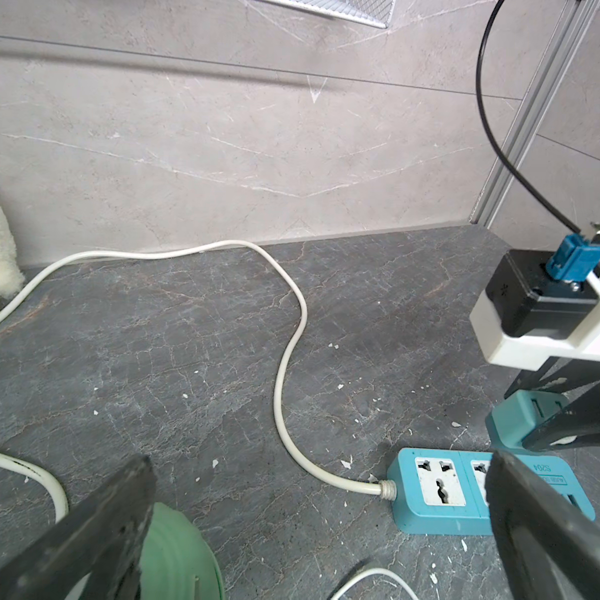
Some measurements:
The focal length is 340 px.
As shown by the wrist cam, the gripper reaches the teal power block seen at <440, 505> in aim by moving down.
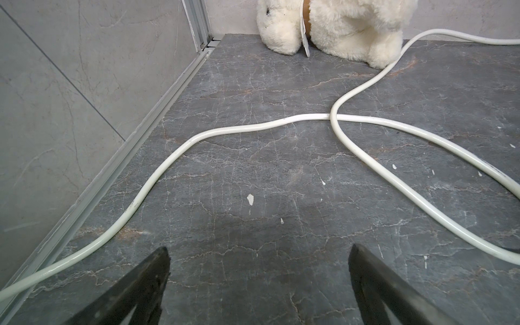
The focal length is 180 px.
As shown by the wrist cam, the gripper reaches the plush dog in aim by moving up.
